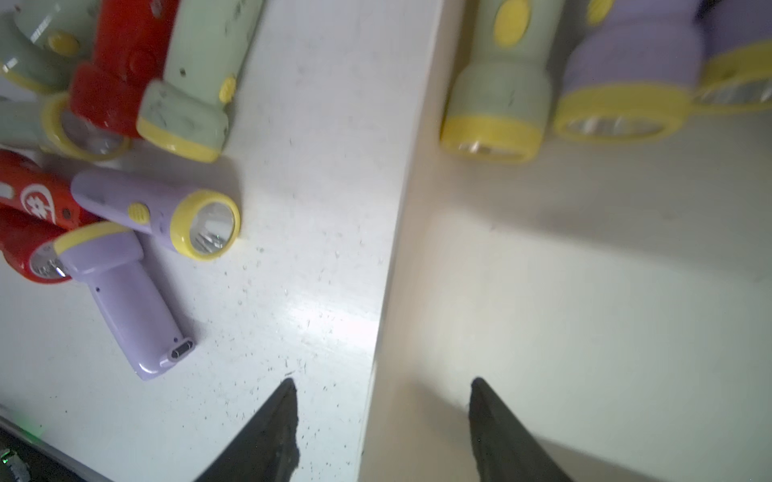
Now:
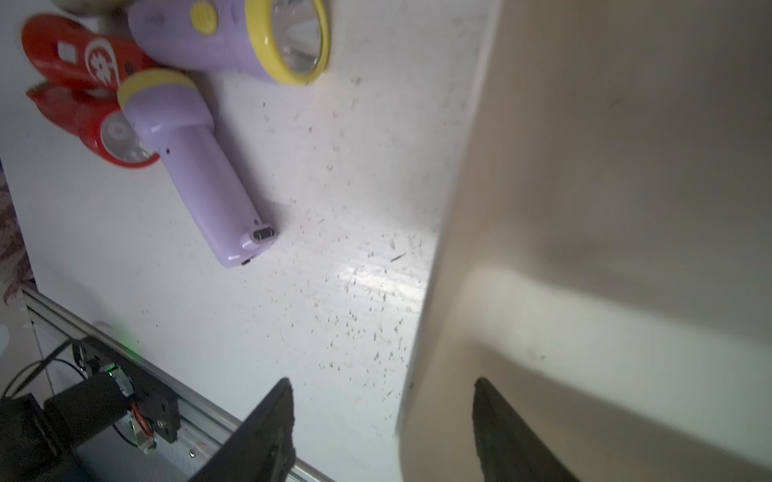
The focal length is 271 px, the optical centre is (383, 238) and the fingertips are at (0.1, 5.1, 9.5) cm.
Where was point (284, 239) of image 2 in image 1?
[200, 349]
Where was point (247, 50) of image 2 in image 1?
[169, 244]
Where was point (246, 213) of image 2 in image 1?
[167, 333]
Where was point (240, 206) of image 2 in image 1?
[161, 329]
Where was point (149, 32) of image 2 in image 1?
[89, 202]
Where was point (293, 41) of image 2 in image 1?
[208, 231]
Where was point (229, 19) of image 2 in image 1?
[157, 226]
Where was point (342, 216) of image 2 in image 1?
[248, 338]
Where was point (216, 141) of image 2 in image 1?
[144, 270]
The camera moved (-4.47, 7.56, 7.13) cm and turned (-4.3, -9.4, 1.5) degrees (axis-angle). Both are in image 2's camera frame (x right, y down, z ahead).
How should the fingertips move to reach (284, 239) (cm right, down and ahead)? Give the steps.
Match in image 1: (200, 349)
Lens distortion: small, but non-square pixels can throw off triangulation
Estimated depth ≈ 19.9 cm
Right of the camera = (x - centre x) × depth / focal length = (284 - 383) × 19.9 / 271 = -7.3 cm
Down from the camera = (y - centre y) × depth / focal length = (239 - 238) × 19.9 / 271 = 0.1 cm
Offset = (right, down, depth) - fingertips = (-7.3, 0.1, 19.9) - (0.1, 5.1, 9.5) = (-7.4, -5.0, 10.4) cm
Between the fingers? no
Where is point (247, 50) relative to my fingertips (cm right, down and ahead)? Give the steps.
Match in image 1: (169, 244)
Lens distortion: small
With the camera's turn undone = (169, 244) rotated by (4.3, 9.4, -1.5) degrees = (233, 229)
Shift in y = 229 - 50 = 179 px
Pixels from centre = 229 - 238 = -9 px
Depth = (focal length × move down - pixels from centre × move ahead) / shift = (271 × 7.56 - (-9) × 7.13) / 179 = (2048.76 - (-64.17)) / 179 = 2112.93 / 179 = 11.8 cm
Right of the camera ≈ -5.9 cm
Down from the camera ≈ -7.7 cm
Offset = (right, down, depth) - fingertips = (-5.9, -7.7, 11.8) - (0.1, 5.1, 9.5) = (-6.0, -12.8, 2.3) cm
Between the fingers? no
